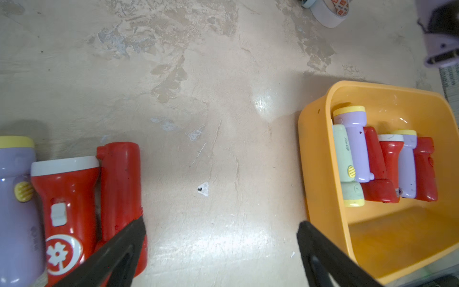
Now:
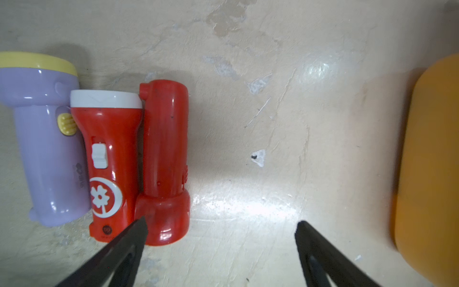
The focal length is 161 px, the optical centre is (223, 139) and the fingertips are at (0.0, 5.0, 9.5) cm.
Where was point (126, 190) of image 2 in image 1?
[85, 241]
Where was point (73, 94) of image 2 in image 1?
[34, 166]
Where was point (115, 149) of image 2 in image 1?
[73, 205]
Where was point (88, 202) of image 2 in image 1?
[41, 264]
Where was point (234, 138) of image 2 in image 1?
[182, 177]
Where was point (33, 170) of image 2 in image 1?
out of view
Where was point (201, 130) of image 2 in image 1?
[153, 175]
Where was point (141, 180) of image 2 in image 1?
[100, 228]
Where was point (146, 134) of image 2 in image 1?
[103, 187]
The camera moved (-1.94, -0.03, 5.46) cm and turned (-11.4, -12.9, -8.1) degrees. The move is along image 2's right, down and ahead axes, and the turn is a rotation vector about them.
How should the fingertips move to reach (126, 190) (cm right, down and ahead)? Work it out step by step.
Same point in image 1: (85, 241)
Lens distortion: small, but non-square pixels can throw off triangulation
Depth by eye ≈ 12.7 cm
Right of the camera ≈ -7.6 cm
Down from the camera ≈ 3.8 cm
From the fingertips = (right, down, depth) - fingertips = (-7.6, 3.8, 12.7) - (0.0, 5.0, 9.5) = (-7.6, -1.2, 3.2) cm
If I closed now, would that point be between the fingertips? no
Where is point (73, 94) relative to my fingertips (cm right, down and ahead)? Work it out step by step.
Same point in image 1: (34, 166)
Lens distortion: small
Corrected for the turn = (34, 166) rotated by (11.4, 12.9, 8.1) degrees = (103, 112)
Parallax in x = 103 - 73 = 30 px
Pixels from centre = 103 - 223 = -120 px
Depth = (focal length · move right - pixels from centre · move ahead) / parallax = (161 · (-1.94) - (-120) · 5.46) / 30 = (-312.34 - (-655.2)) / 30 = 342.86 / 30 = 11.4 cm
Right of the camera ≈ -10.6 cm
Down from the camera ≈ -3.0 cm
From the fingertips = (right, down, depth) - fingertips = (-10.6, -3.0, 11.4) - (0.0, 5.0, 9.5) = (-10.6, -8.0, 1.9) cm
If I closed now, would that point be between the fingertips? no
